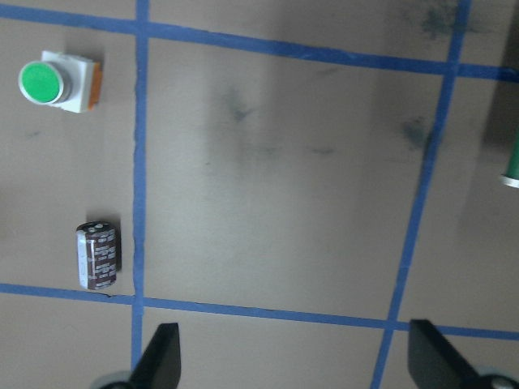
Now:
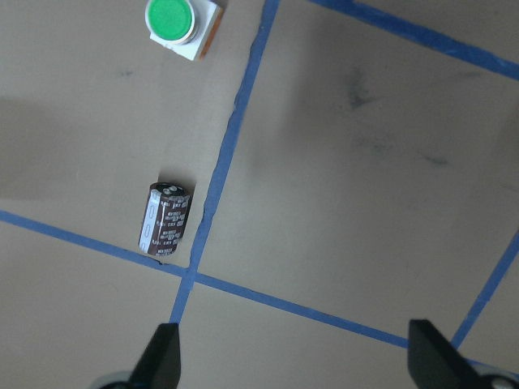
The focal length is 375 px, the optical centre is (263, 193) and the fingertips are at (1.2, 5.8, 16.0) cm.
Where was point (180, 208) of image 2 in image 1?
[108, 242]
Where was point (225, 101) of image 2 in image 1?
[126, 140]
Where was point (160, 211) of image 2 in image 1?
[88, 248]
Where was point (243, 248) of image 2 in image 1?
[179, 266]
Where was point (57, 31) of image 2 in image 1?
out of view
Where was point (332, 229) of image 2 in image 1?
[252, 232]
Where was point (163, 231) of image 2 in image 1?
[96, 266]
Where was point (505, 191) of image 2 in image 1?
[391, 164]
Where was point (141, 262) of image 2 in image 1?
[91, 298]
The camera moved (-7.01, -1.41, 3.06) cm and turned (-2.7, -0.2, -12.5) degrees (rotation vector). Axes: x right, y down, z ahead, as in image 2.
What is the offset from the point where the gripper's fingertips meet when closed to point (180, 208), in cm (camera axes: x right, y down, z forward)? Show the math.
Match in image 1: (108, 242)
Lens distortion: small
Corrected for the turn = (108, 242) rotated by (2.7, 0.2, 12.5) degrees = (105, 190)
Shift in x = 105 − 180 = -75 px
Pixels from centre = 105 − 263 = -158 px
Depth = (focal length × move right − pixels from centre × move ahead) / shift = (375 × (-7.01) − (-158) × 3.06) / (-75) = (-2628.75 − (-483.48)) / (-75) = -2145.27 / (-75) = 28.6 cm
Right of the camera = (x − centre x) × depth / focal length = (180 − 263) × 28.6 / 375 = -6.3 cm
Down from the camera = (y − centre y) × depth / focal length = (208 − 193) × 28.6 / 375 = 1.1 cm
Offset = (right, down, depth) − fingertips = (-6.3, 1.1, 28.6) − (1.2, 5.8, 16.0) = (-7.5, -4.7, 12.6) cm
Would the fingertips close on that exact spot? no
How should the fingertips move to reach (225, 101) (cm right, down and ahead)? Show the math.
Match in image 1: (126, 140)
Lens distortion: small
Corrected for the turn = (126, 140) rotated by (2.7, 0.2, 12.5) degrees = (143, 93)
Shift in x = 143 − 225 = -82 px
Pixels from centre = 143 − 263 = -120 px
Depth = (focal length × move right − pixels from centre × move ahead) / shift = (375 × (-7.01) − (-120) × 3.06) / (-82) = (-2628.75 − (-367.2)) / (-82) = -2261.55 / (-82) = 27.6 cm
Right of the camera = (x − centre x) × depth / focal length = (225 − 263) × 27.6 / 375 = -2.8 cm
Down from the camera = (y − centre y) × depth / focal length = (101 − 193) × 27.6 / 375 = -6.8 cm
Offset = (right, down, depth) − fingertips = (-2.8, -6.8, 27.6) − (1.2, 5.8, 16.0) = (-4.0, -12.6, 11.6) cm
Would the fingertips close on that exact spot? no
